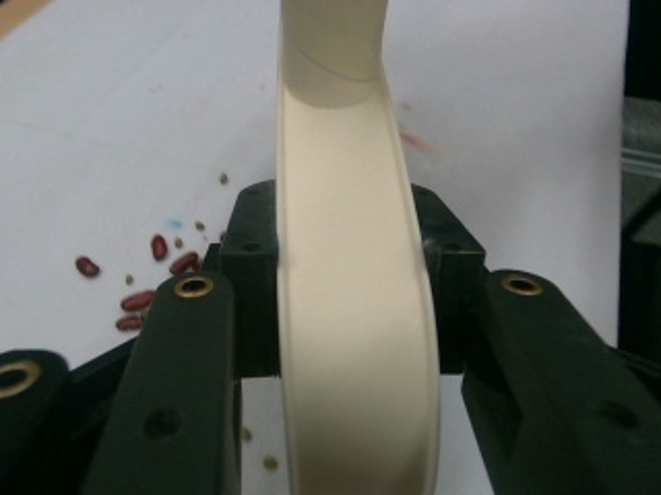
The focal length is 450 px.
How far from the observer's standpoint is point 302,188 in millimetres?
97

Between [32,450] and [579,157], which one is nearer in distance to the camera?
[32,450]

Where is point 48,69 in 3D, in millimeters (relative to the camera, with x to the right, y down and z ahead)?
(-230, -146, 351)

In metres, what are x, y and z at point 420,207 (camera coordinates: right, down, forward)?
(0.020, -0.009, 0.103)

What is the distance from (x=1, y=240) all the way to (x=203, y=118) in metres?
0.145

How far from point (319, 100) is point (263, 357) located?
66 mm

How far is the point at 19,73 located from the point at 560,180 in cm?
40.9

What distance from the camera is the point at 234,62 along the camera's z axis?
0.344m

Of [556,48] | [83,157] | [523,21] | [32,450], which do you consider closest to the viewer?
[32,450]

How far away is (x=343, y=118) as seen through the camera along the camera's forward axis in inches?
4.38

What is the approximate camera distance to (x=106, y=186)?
0.270m

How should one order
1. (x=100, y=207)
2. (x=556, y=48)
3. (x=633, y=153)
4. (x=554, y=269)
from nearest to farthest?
(x=554, y=269)
(x=100, y=207)
(x=556, y=48)
(x=633, y=153)

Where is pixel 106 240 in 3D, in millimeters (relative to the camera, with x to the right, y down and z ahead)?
(-126, -4, 245)

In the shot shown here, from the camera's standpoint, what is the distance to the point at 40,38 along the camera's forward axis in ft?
1.247

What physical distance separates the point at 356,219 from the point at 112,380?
0.054 m

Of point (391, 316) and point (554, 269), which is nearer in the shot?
point (391, 316)

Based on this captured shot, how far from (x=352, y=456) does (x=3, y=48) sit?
1.528 ft

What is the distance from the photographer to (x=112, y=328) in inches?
8.37

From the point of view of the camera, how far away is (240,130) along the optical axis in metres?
0.295

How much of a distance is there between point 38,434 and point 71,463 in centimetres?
1.2

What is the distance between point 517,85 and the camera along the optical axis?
31.7cm

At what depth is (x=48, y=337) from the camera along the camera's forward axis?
0.211m
